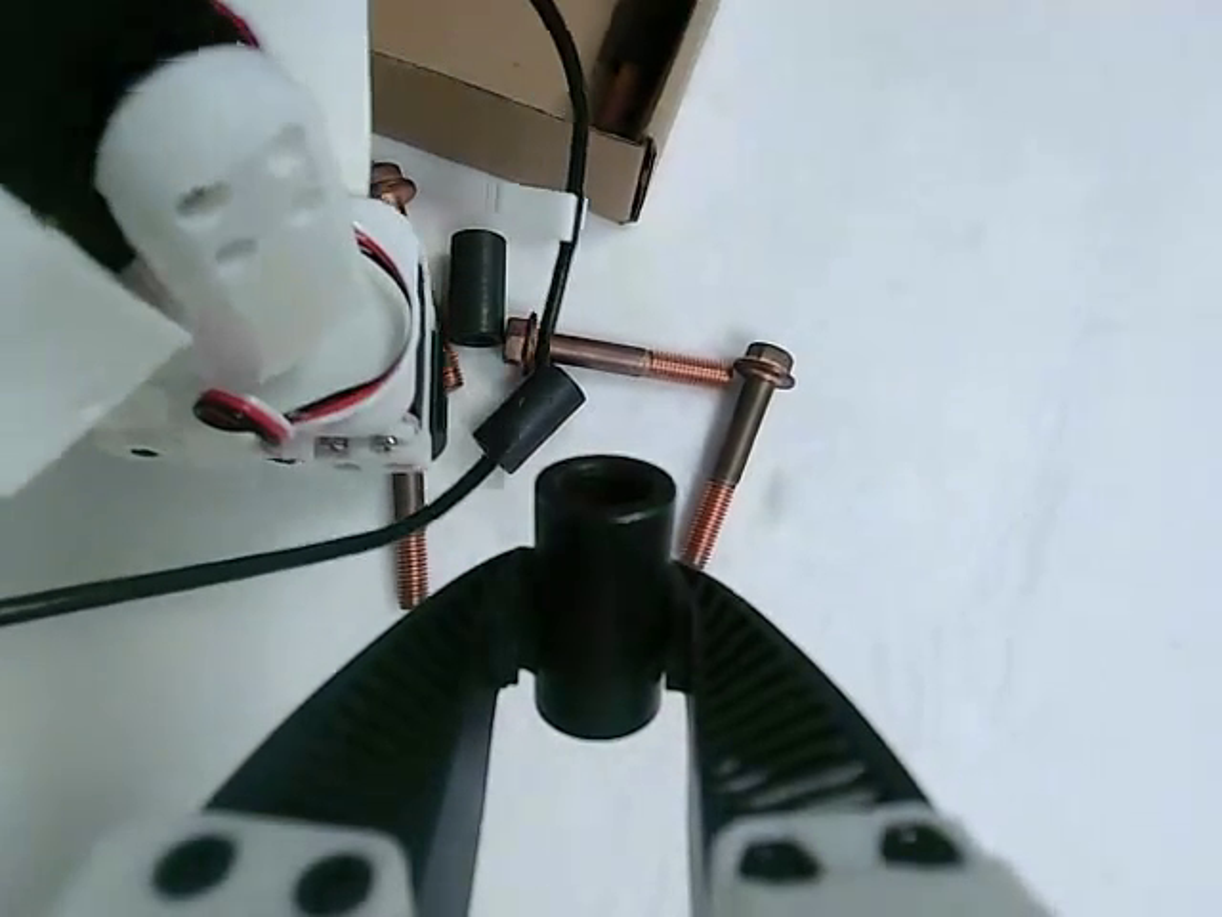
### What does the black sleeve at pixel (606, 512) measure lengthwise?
Around 42 mm long.

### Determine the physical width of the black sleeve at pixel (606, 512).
About 21 mm.

